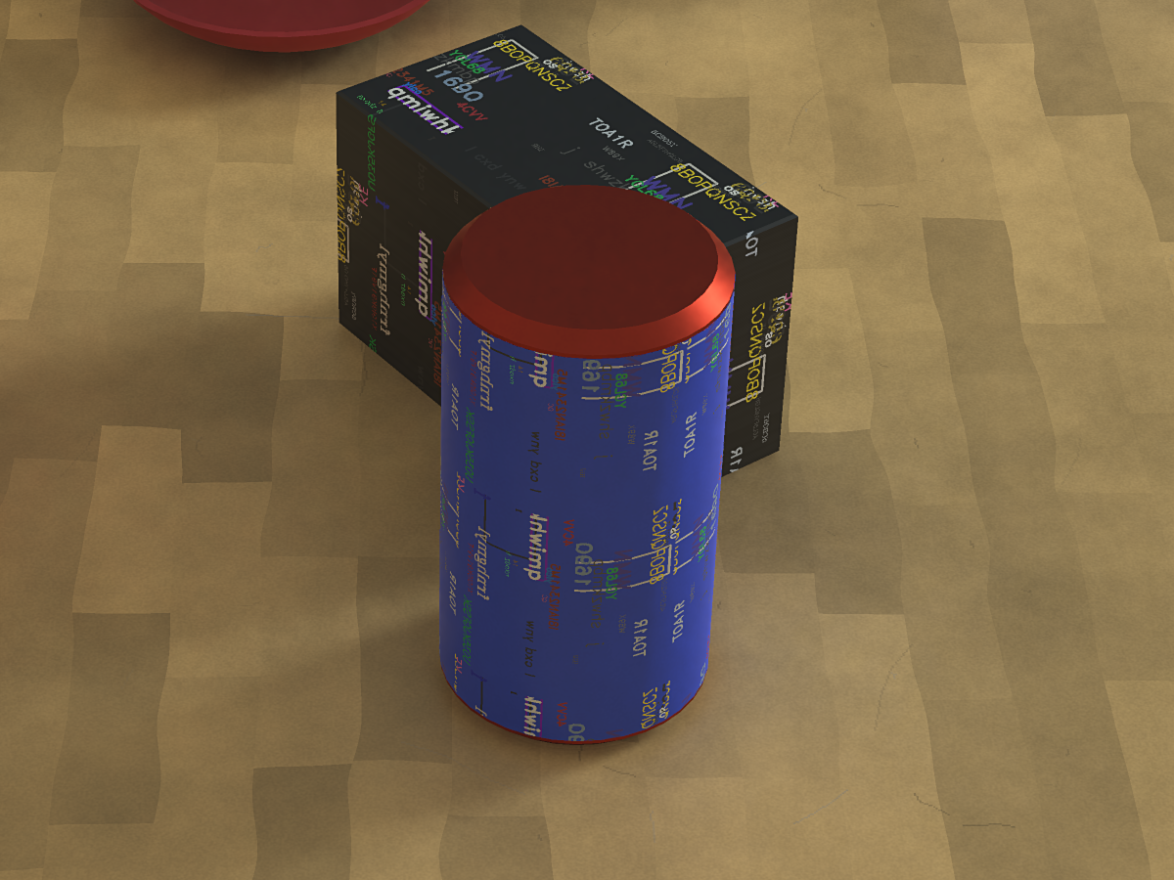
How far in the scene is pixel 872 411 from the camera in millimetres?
938

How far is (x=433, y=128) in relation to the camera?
2.961ft

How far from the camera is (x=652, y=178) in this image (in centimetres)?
88.7

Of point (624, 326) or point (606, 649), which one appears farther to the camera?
point (606, 649)

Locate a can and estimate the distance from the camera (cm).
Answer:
[581, 461], 77.0 cm

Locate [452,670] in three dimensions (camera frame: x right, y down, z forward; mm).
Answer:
(-32, 55, 831)

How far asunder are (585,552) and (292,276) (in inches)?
8.82

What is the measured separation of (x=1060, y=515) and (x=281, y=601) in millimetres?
205

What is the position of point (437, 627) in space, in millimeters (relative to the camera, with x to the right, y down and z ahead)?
(-37, 47, 860)

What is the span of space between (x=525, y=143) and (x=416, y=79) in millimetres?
42

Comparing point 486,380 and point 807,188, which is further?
point 807,188

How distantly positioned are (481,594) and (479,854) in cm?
6.0

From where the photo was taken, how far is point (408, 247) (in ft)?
3.00

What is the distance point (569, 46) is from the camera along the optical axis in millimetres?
1087

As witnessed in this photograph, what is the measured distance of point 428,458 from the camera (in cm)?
91.5

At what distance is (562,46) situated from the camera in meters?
1.09

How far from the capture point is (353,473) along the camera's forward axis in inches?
35.77

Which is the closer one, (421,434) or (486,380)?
(486,380)
